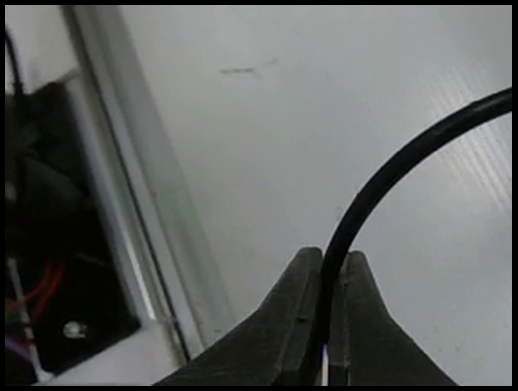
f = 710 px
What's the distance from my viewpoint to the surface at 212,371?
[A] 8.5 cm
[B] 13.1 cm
[A]
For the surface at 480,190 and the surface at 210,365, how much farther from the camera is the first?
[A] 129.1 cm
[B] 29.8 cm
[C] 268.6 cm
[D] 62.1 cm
[B]
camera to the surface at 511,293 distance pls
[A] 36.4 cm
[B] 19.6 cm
[A]
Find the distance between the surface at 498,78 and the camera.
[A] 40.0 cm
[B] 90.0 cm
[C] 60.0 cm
[A]
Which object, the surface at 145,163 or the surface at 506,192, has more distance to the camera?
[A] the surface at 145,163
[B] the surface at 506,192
[A]
